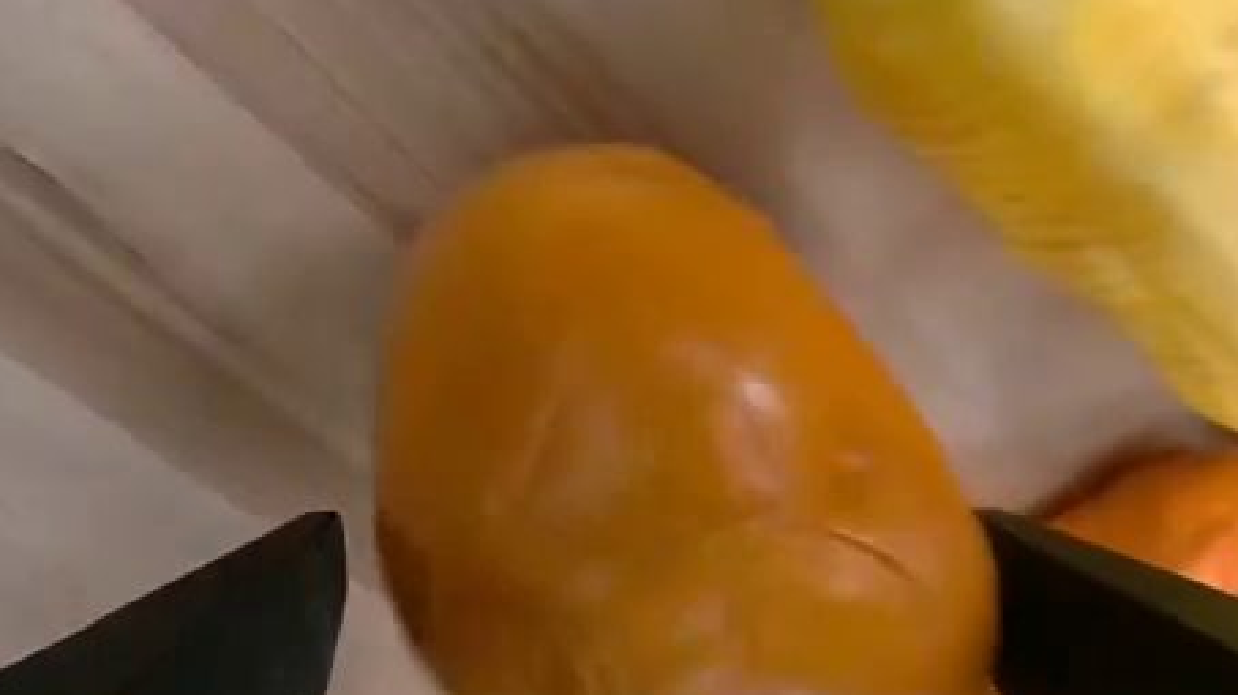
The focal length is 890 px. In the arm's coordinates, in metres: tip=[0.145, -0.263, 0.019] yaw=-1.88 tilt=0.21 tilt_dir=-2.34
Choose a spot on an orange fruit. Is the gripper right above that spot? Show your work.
Orange fruit: pixel (680, 519)
Where the gripper would land: (672, 550)
Offset right in the image ≈ -0.005 m
Offset up in the image ≈ 0.019 m
Image right, in the arm's axes = (cos(yaw), sin(yaw)) = (cos(-1.88), sin(-1.88)) = (-0.304, -0.953)
Image up, in the arm's axes = (-sin(yaw), cos(yaw)) = (0.953, -0.304)
Move = offset right × image right + offset up × image up = -0.005 × (-0.304, -0.953) + 0.019 × (0.953, -0.304) = (0.020, -0.001) m
Target = tip + move = (0.145, -0.263) + (0.020, -0.001) = (0.165, -0.264) m
Distance to move = √(0.020² + (-0.001)²) = 0.02002 m
Lined up (within 0.02 m)? 0.02002 ≥ 0.02, so no
